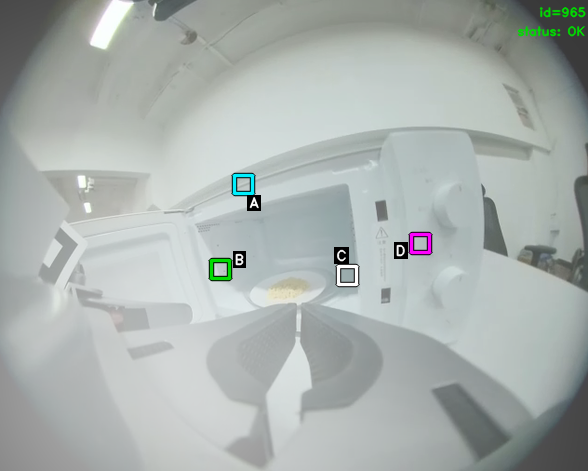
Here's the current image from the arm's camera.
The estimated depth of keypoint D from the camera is 0.105 meters.
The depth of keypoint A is 0.193 meters.
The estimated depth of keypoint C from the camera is 0.319 meters.
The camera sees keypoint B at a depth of 0.299 meters.
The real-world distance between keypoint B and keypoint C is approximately 0.301 meters.
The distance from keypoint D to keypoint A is 0.229 meters.
